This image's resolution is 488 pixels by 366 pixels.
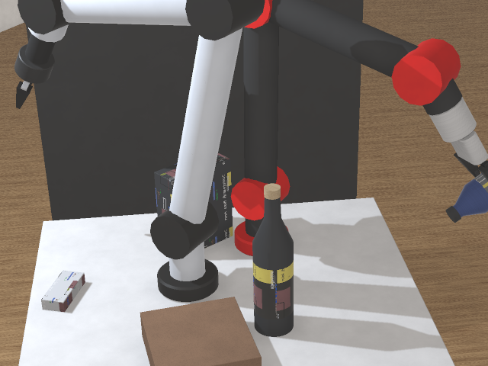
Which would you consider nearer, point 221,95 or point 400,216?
point 221,95

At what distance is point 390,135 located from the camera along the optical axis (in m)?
4.160

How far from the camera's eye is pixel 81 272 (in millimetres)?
1961

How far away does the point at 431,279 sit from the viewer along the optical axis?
3133 millimetres

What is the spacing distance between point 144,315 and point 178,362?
0.160 m

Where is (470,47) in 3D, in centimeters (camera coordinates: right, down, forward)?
(123.8, -74.1, 515.6)

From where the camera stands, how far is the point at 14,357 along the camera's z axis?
2812 mm

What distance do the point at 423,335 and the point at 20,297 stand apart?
1.700m

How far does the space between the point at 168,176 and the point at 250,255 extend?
0.253m

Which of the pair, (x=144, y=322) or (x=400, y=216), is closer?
(x=144, y=322)

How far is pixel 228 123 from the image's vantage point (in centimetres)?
239.6

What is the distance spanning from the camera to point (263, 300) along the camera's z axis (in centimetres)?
175.8

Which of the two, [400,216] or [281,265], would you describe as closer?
[281,265]

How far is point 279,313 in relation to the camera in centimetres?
176.5

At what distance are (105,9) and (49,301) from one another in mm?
592

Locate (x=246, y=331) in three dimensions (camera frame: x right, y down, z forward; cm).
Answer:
(0.5, 27.0, 171.3)

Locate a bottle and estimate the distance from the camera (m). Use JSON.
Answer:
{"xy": [470, 200], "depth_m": 1.729}

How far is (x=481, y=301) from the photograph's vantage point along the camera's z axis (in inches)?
118.61
